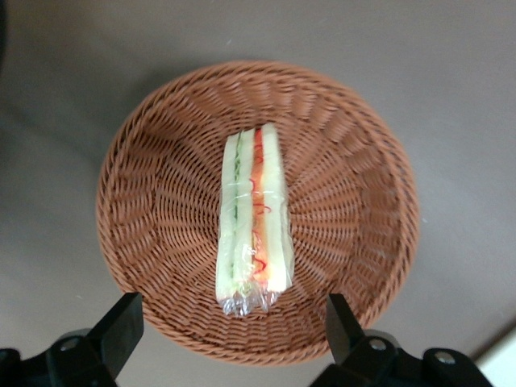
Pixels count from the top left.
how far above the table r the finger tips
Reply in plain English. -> The tool tip's height over the table is 0.176 meters.
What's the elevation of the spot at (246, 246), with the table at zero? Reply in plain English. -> Relative to the table, the height of the spot at (246, 246) is 0.112 meters.
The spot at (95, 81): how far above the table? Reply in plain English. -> Measured up from the table, the spot at (95, 81) is at 0.000 meters.
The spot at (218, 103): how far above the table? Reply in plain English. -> Measured up from the table, the spot at (218, 103) is at 0.024 meters.
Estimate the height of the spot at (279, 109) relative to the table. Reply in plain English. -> The spot at (279, 109) is 0.016 meters above the table.
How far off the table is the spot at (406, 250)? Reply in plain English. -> Relative to the table, the height of the spot at (406, 250) is 0.055 meters.
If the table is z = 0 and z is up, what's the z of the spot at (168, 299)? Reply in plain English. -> The spot at (168, 299) is 0.035 meters above the table.
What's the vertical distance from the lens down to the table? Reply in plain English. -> The lens's height over the table is 0.319 meters.
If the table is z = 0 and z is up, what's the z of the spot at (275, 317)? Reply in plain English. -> Relative to the table, the height of the spot at (275, 317) is 0.021 meters.
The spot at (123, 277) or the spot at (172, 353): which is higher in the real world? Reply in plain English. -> Of the spot at (123, 277) and the spot at (172, 353), the spot at (123, 277) is higher.
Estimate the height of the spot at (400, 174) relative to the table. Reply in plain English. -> Measured up from the table, the spot at (400, 174) is at 0.056 meters.
